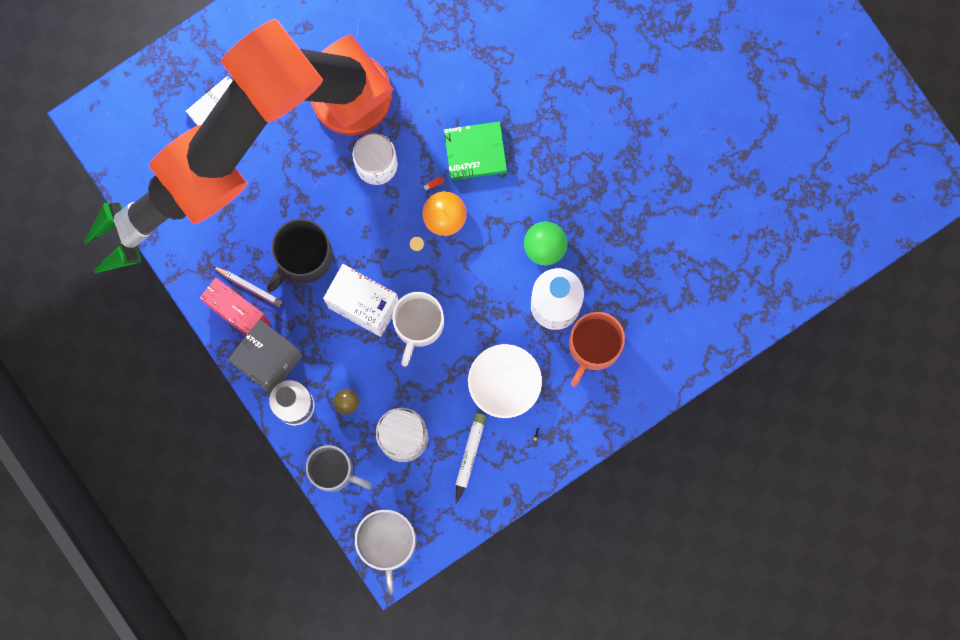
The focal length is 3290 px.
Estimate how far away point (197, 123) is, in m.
5.044
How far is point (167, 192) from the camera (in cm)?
458.8
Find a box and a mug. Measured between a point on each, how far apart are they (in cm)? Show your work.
Box: at (475, 150), depth ≈ 504.0 cm
Mug: at (331, 469), depth ≈ 502.4 cm
Gap across the image ≈ 53.5 cm
Depth gap = 504.0 - 502.4 = 1.6 cm
Distance = √(gap across the image² + depth gap²) = √(53.5² + 1.6²) = 53.5 cm
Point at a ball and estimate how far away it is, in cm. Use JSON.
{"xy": [346, 401], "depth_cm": 499.7}
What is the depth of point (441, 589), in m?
5.631
